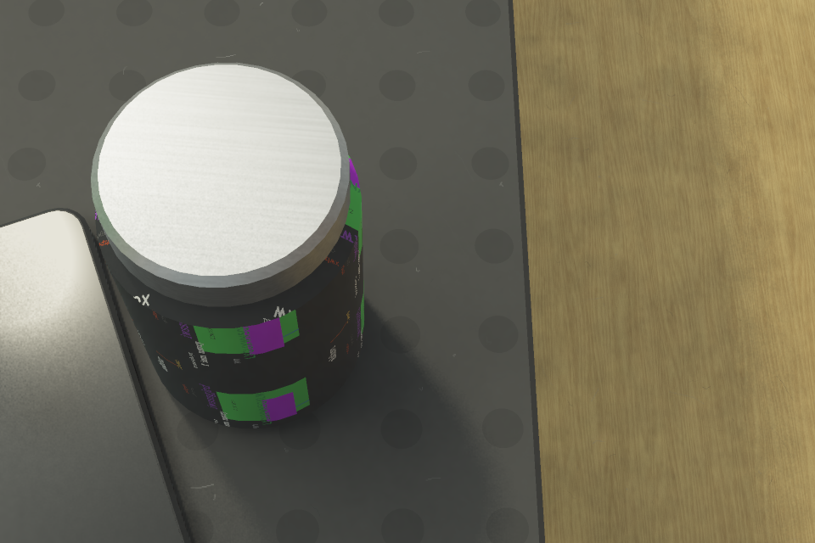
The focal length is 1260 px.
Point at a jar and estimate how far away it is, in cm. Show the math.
Location: (235, 240)
Endpoints: (117, 287), (361, 202)
Span in the image = √((361 - 117)² + (287 - 202)²) = 258 px
Real span ≈ 6.3 cm
Distance = focal length × real span / span in the image = 1260 × 6.3 / 258 = 30.8 cm
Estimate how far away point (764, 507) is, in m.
1.281
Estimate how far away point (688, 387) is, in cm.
133.4
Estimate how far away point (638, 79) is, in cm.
149.5
